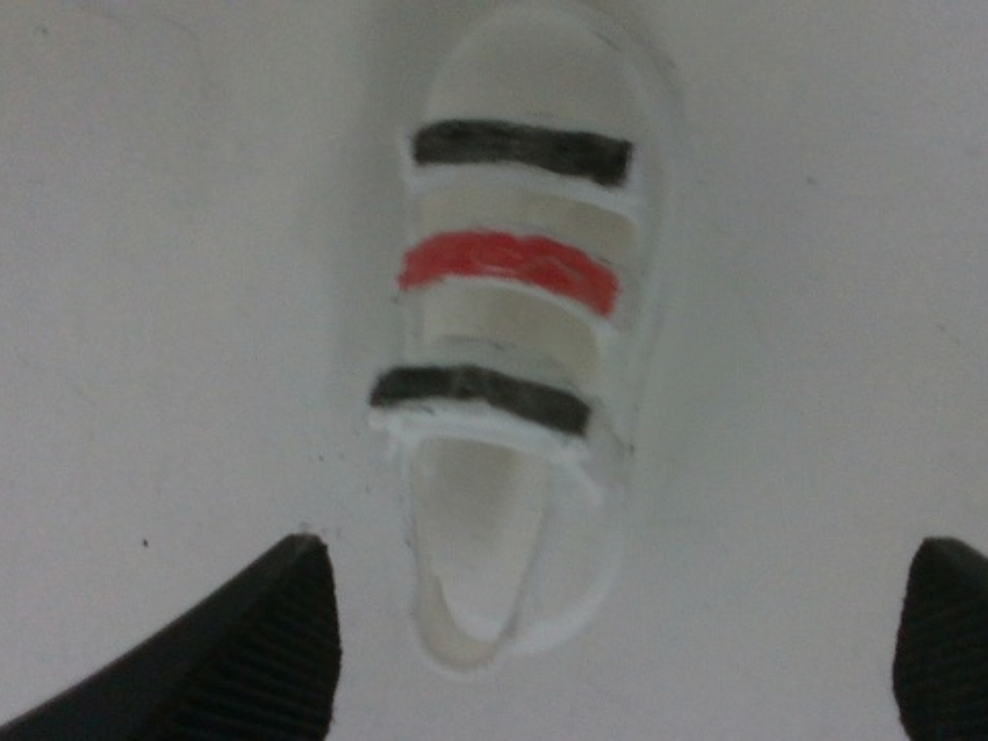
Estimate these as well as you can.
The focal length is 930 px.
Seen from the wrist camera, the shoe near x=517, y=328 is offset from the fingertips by 13 millimeters left.
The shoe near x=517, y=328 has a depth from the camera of 154 millimeters.
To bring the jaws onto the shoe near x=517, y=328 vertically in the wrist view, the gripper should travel 25 millimeters up.
